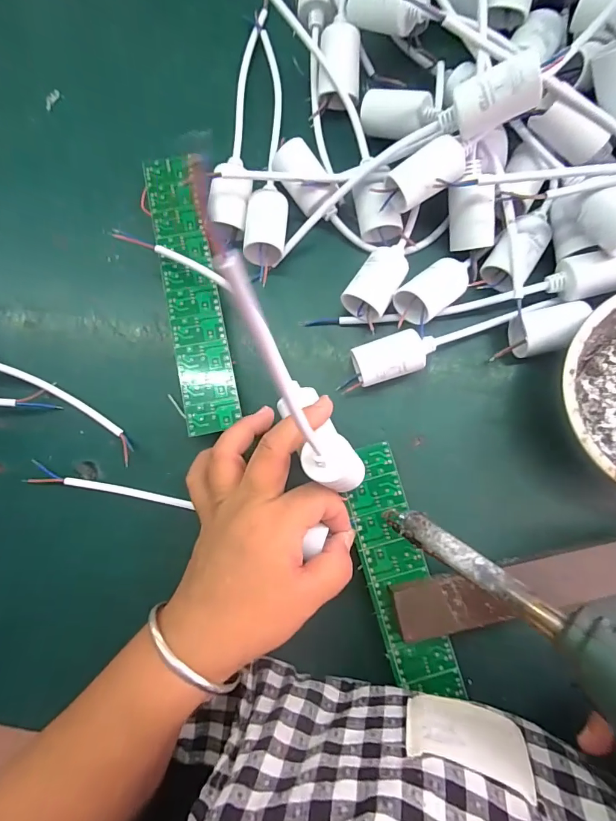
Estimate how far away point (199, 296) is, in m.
0.291
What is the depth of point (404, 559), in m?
0.264
